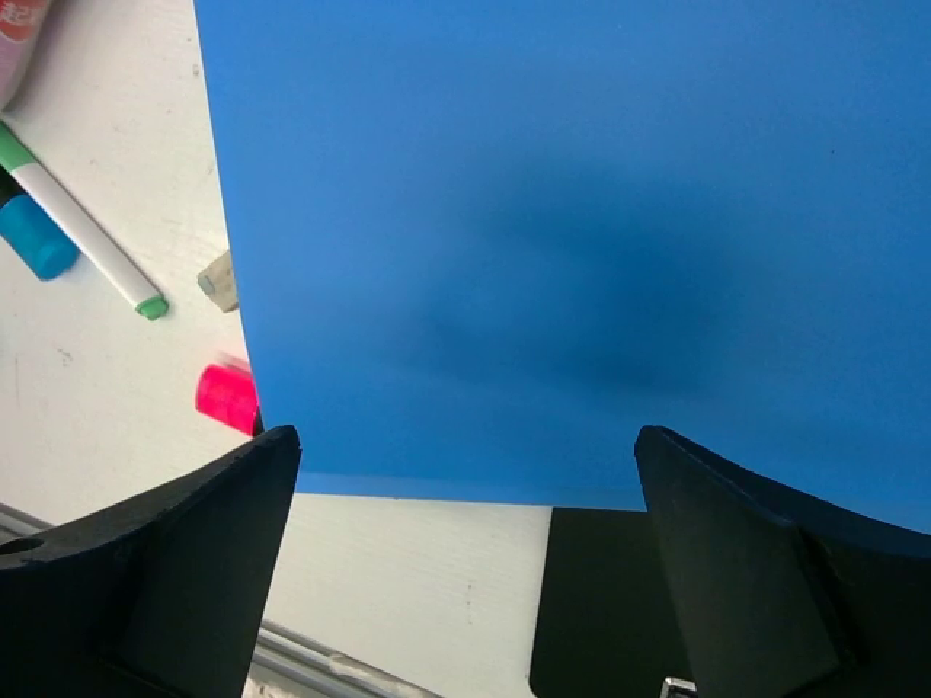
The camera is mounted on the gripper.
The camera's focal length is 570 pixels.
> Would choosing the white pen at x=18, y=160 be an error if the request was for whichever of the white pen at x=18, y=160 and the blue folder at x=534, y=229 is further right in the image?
yes
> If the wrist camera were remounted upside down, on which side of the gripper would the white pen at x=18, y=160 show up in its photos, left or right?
right
